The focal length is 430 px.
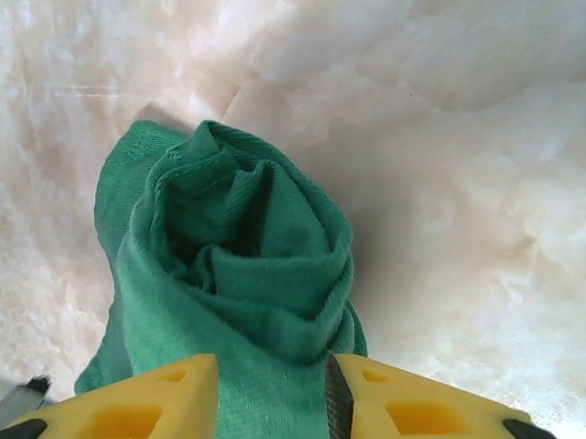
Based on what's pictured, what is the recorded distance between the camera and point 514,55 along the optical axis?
13.0 centimetres

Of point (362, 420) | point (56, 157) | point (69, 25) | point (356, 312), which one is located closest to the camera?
point (362, 420)

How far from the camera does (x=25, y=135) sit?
1.221 feet

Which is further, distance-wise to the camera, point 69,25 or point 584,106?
point 69,25

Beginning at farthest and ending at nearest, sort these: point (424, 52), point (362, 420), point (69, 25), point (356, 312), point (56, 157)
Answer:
point (56, 157) > point (69, 25) > point (356, 312) > point (424, 52) > point (362, 420)

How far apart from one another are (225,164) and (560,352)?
0.128m

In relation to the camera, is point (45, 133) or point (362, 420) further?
point (45, 133)

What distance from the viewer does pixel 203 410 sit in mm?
77

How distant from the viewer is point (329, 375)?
0.287 feet

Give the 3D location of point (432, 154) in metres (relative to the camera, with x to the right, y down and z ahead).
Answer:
(0.048, -0.023, 0.151)

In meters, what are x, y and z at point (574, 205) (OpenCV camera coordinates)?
(0.082, -0.004, 0.129)

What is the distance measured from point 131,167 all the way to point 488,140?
0.614 ft

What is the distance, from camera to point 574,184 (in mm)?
127

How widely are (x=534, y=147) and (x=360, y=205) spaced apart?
0.209ft

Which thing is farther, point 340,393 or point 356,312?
point 356,312

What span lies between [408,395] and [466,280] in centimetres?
9.0

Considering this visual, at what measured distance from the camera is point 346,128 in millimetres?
170

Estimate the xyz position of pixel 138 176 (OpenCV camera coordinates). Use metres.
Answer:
(-0.087, -0.024, 0.238)

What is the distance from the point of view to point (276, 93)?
188 mm

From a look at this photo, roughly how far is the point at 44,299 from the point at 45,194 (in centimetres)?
11.8

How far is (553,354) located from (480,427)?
0.096 meters

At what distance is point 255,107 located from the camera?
0.197 m

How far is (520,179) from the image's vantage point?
13.6 cm
